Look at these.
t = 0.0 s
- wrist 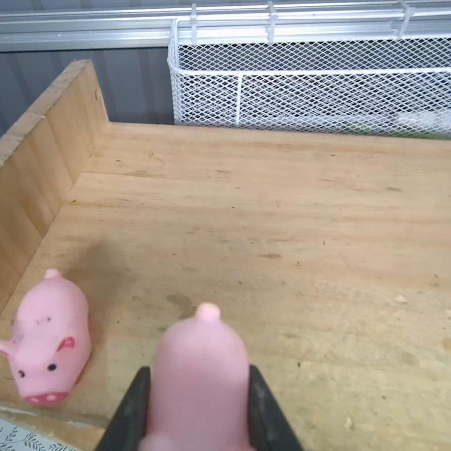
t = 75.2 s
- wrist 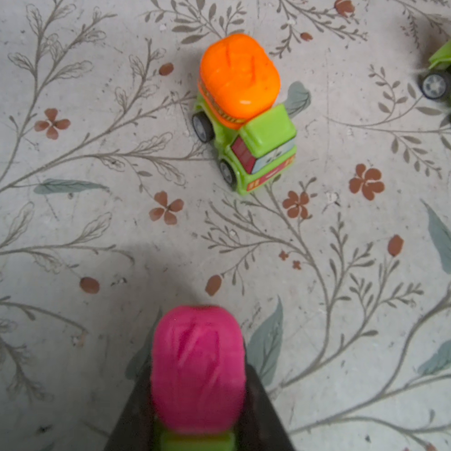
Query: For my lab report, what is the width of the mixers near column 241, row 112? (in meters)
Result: 0.039 m
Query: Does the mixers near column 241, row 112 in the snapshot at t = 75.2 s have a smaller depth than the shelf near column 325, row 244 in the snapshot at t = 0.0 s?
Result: Yep
